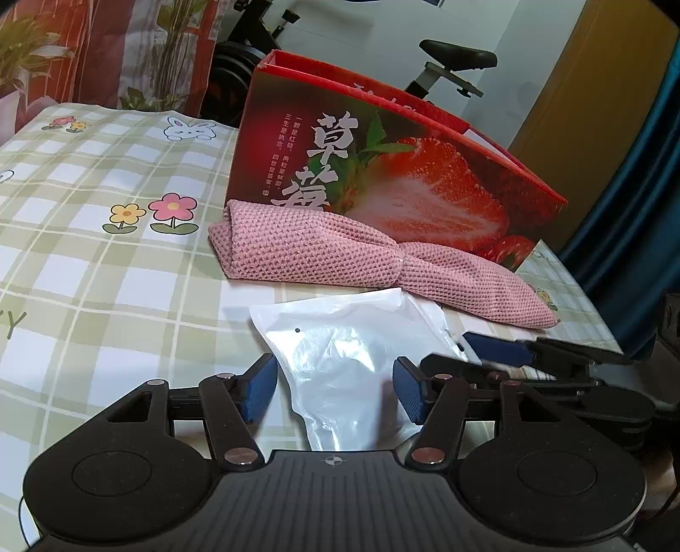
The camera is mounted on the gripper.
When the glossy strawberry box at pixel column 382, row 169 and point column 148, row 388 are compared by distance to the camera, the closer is point column 148, row 388.
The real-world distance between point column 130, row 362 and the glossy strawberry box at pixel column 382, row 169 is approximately 8.0 inches.
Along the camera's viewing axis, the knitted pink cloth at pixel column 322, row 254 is 8.3 inches out.
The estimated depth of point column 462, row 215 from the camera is 9.9 inches.
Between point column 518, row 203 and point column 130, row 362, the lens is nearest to point column 130, row 362.
